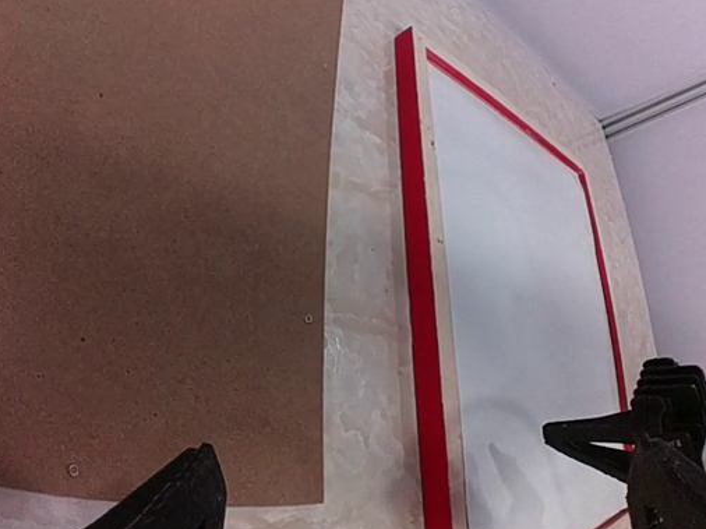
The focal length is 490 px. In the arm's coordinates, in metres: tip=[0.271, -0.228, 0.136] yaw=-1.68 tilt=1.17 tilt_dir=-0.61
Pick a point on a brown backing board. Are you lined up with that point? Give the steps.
Brown backing board: pixel (154, 38)
Where the gripper would land, going straight down: (188, 464)
Gap right in the image ≈ -0.063 m
Gap up in the image ≈ 0.192 m
Image right, in the arm's axes = (cos(yaw), sin(yaw)) = (cos(-1.68), sin(-1.68)) = (-0.109, -0.994)
Image up, in the arm's axes = (-sin(yaw), cos(yaw)) = (0.994, -0.109)
Move = gap right · image right + gap up · image up = -0.063 · (-0.109, -0.994) + 0.192 · (0.994, -0.109) = (0.198, 0.042) m
Target = tip + move = (0.271, -0.228) + (0.198, 0.042) = (0.469, -0.186) m
Distance to move = √(0.198² + 0.042²) = 0.202 m
Lined up (within 0.02 m)? 0.202 ≥ 0.02, so no
